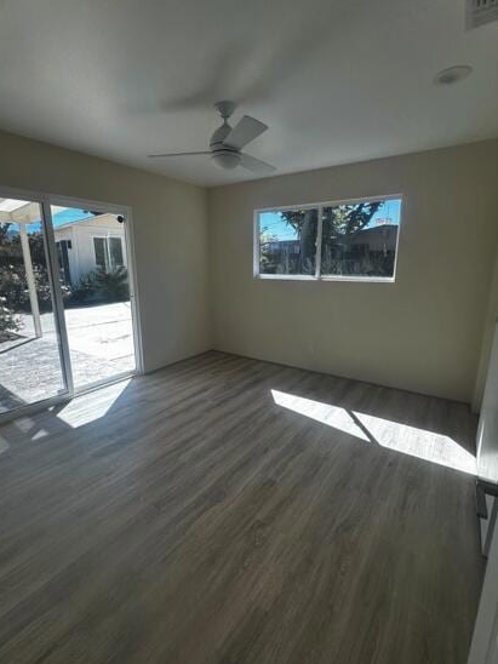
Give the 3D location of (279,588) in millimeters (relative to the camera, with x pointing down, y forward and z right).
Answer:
(1214, 1465, 142)

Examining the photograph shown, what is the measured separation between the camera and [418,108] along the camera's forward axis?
2.26m

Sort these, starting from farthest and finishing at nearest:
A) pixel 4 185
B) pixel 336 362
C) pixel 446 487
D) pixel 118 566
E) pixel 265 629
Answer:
pixel 336 362, pixel 4 185, pixel 446 487, pixel 118 566, pixel 265 629

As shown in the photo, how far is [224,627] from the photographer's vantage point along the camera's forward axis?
1.31 m

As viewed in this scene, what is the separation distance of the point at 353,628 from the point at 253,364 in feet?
11.1

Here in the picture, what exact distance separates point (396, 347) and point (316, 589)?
2.75 m

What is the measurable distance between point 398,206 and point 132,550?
12.6ft

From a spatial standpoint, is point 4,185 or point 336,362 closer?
point 4,185

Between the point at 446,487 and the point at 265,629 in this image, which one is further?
the point at 446,487

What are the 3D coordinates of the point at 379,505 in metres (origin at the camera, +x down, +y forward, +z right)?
(1.10, 1.96, 0.82)

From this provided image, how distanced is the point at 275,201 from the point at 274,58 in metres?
2.43

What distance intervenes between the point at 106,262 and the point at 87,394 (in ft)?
5.14

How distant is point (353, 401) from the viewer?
11.0ft

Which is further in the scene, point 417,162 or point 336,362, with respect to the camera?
point 336,362

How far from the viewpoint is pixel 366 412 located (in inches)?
123

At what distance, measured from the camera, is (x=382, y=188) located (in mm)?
3408

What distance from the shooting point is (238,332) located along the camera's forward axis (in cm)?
492

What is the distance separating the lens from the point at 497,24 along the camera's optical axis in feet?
4.81

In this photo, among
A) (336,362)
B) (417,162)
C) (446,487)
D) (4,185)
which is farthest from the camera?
(336,362)

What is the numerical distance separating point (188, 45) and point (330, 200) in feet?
8.24

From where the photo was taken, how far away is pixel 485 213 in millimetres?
2944

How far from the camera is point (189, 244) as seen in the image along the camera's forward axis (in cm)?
456

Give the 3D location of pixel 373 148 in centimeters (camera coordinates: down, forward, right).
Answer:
(-182, 306, 123)
